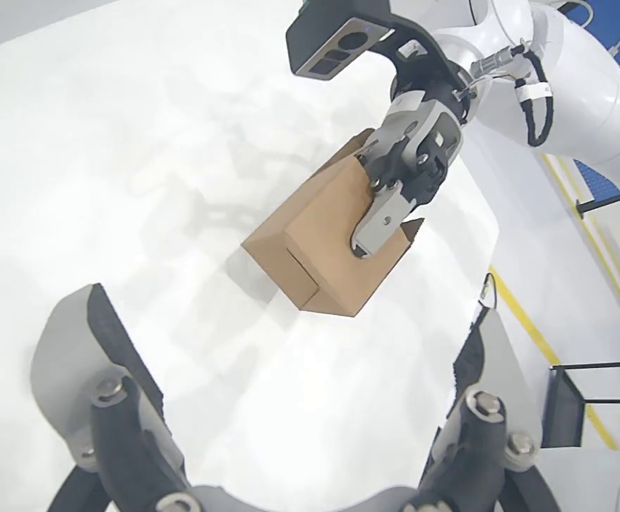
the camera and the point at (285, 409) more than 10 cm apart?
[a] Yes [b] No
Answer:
a
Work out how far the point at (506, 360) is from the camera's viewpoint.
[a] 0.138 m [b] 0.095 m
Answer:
b
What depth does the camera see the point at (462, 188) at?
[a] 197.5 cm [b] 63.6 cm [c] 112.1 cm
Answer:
b
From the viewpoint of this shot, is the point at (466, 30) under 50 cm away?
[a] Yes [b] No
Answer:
a
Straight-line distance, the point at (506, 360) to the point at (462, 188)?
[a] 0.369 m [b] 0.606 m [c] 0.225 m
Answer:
b
